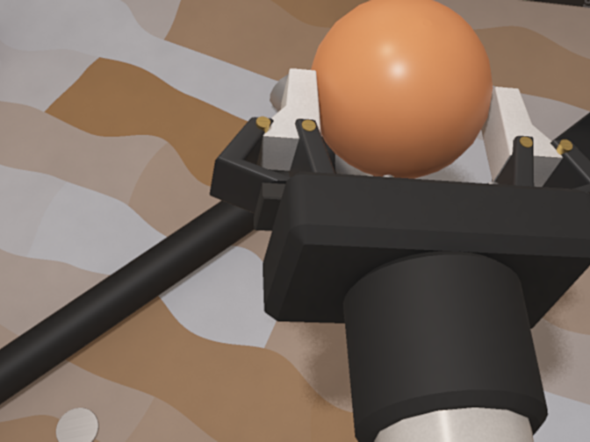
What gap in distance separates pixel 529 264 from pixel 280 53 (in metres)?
0.35

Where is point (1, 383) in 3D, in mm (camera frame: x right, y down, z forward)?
(-154, 86, 463)

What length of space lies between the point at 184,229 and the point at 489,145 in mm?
225

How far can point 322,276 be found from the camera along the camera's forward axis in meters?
0.26

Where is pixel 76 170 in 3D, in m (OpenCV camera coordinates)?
(-0.137, -0.032, 0.550)

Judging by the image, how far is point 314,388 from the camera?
468mm

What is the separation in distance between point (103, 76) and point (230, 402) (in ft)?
0.80

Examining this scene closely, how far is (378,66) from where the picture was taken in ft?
0.94

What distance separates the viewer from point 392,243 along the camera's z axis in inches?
9.80

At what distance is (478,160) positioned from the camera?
0.53 m

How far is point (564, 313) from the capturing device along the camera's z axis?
0.47 m

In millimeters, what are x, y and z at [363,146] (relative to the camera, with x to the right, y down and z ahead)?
(24, -26, 299)

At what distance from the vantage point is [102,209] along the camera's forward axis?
53.5 centimetres

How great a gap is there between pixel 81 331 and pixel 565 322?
264 mm

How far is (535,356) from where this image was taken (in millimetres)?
248

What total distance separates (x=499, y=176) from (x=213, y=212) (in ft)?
0.73

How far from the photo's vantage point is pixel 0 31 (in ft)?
2.01
